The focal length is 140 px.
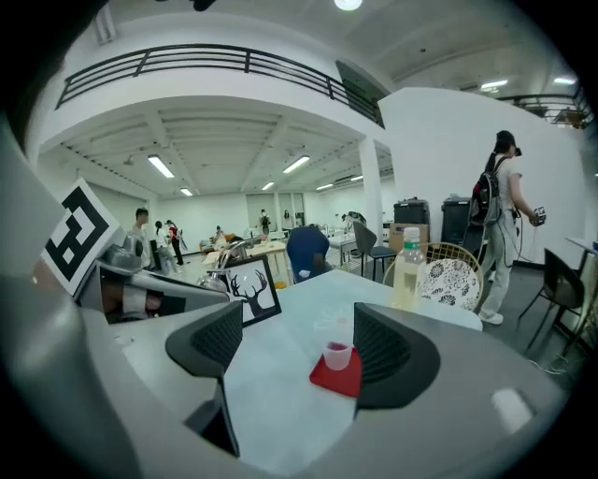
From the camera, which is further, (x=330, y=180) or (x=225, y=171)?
(x=330, y=180)

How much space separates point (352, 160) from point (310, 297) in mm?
4260

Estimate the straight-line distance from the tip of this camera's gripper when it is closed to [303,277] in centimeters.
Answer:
107.2

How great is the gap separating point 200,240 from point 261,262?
5881mm

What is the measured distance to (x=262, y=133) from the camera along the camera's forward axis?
7.253 feet

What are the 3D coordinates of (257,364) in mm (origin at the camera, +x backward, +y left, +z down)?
(-239, 89, 276)

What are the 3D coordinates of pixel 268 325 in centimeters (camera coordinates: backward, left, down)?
(-36.9, 8.6, 25.7)

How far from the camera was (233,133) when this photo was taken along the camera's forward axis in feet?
6.710

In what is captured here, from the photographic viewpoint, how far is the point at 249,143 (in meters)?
2.482

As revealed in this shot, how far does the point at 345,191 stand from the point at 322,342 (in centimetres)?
558.1

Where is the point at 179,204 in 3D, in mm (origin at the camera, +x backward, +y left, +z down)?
(-4523, 4642, -1272)

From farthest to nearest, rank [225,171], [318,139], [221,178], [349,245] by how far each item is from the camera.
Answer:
[221,178] → [225,171] → [318,139] → [349,245]

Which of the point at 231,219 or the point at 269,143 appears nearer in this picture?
the point at 269,143

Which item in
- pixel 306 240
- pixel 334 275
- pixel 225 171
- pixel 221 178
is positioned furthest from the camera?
pixel 221 178

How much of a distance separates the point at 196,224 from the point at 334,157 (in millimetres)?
5380

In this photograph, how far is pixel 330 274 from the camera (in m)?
0.658

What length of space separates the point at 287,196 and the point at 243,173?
1.746 m

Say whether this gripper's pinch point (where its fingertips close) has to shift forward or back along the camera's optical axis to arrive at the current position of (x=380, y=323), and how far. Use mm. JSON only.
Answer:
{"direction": "back", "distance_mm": 51}

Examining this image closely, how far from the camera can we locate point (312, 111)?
1512 mm

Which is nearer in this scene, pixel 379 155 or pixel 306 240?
pixel 306 240

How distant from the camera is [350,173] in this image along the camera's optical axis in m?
4.543

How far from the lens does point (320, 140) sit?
8.880 ft

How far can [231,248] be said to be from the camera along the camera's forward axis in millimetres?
348

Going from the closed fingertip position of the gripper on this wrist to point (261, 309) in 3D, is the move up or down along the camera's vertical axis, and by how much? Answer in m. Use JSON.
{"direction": "down", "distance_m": 0.168}

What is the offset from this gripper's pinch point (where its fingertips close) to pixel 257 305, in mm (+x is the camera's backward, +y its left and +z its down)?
(-289, 117, 155)

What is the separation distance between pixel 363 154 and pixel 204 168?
3837mm

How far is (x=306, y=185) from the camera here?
5.094 metres
